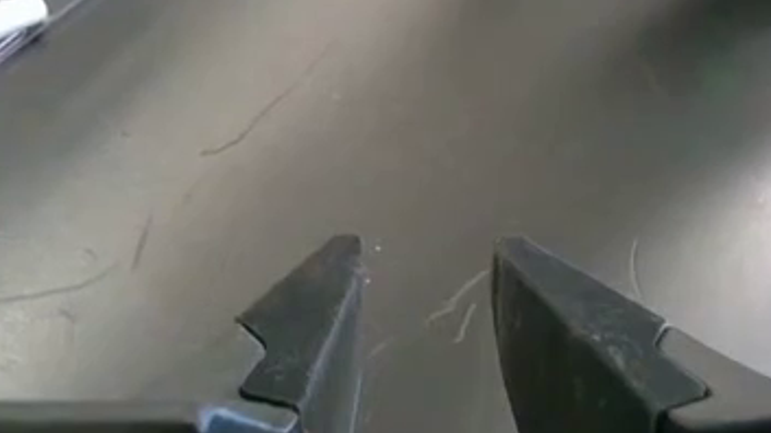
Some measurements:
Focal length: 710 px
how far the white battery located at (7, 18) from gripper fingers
~7.4 inches
